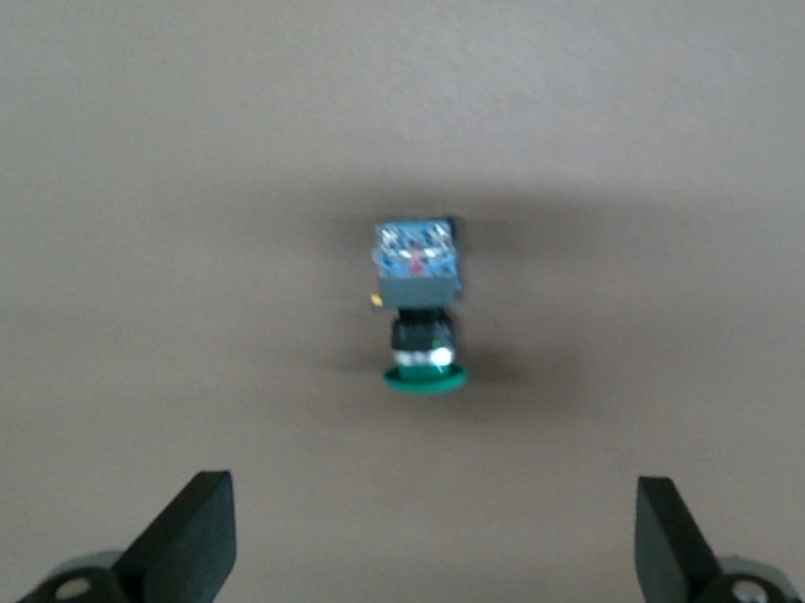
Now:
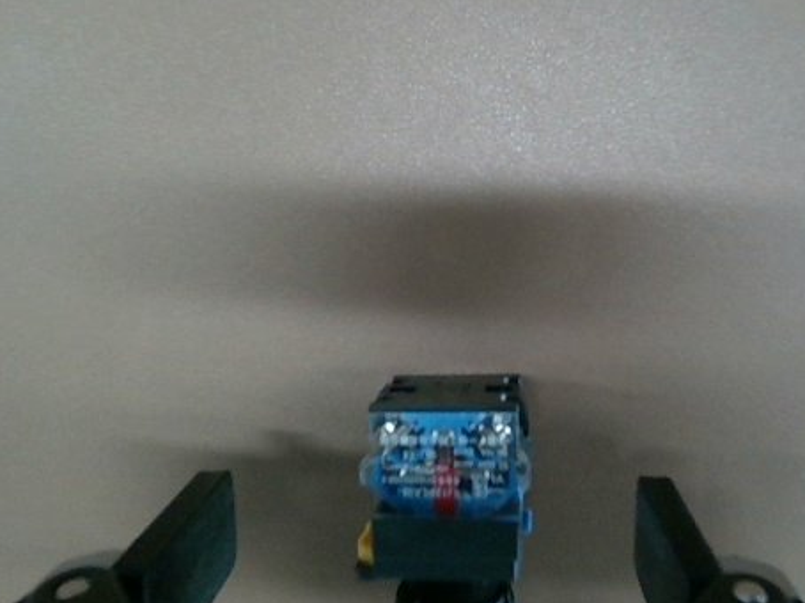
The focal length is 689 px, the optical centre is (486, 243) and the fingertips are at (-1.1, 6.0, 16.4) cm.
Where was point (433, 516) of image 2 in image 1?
[409, 276]
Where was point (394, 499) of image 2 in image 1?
[390, 268]
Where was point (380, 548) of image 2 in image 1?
[384, 289]
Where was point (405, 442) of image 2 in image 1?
[394, 239]
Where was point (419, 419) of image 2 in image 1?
[401, 228]
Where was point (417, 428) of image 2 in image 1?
[400, 233]
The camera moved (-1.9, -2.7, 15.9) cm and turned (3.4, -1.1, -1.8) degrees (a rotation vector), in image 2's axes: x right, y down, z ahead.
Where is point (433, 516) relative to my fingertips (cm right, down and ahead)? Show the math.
Same point in image 1: (409, 276)
Lens distortion: small
Without the rotation = (409, 276) rotated by (-3.4, 1.1, 1.8) degrees = (420, 315)
Shift in y = 315 - 516 = -201 px
Pixels from centre = 315 - 243 = 72 px
Depth = (focal length × move down - pixels from centre × move ahead) / shift = (689 × (-2.7) - 72 × 15.9) / (-201) = (-1860.3 - 1144.8) / (-201) = -3005.1 / (-201) = 15.0 cm
Right of the camera = (x - centre x) × depth / focal length = (433 - 486) × 15.0 / 689 = -1.2 cm
Down from the camera = (y - centre y) × depth / focal length = (516 - 243) × 15.0 / 689 = 5.9 cm
Offset = (right, down, depth) - fingertips = (-1.2, 5.9, 15.0) - (-1.1, 6.0, 16.4) = (-0.1, -0.1, -1.4) cm
Would the fingertips close on that exact spot? yes
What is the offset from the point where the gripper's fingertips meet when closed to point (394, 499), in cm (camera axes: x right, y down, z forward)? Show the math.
Same point in image 1: (390, 268)
Lens distortion: small
Without the rotation = (390, 268) rotated by (-3.4, 1.1, 1.8) degrees = (402, 306)
Shift in y = 306 - 499 = -193 px
Pixels from centre = 306 - 243 = 63 px
Depth = (focal length × move down - pixels from centre × move ahead) / shift = (689 × (-2.7) - 63 × 15.9) / (-193) = (-1860.3 - 1001.7) / (-193) = -2862 / (-193) = 14.8 cm
Right of the camera = (x - centre x) × depth / focal length = (394 - 486) × 14.8 / 689 = -2.0 cm
Down from the camera = (y - centre y) × depth / focal length = (499 - 243) × 14.8 / 689 = 5.5 cm
Offset = (right, down, depth) - fingertips = (-2.0, 5.5, 14.8) - (-1.1, 6.0, 16.4) = (-0.9, -0.5, -1.6) cm
Would the fingertips close on that exact spot? yes
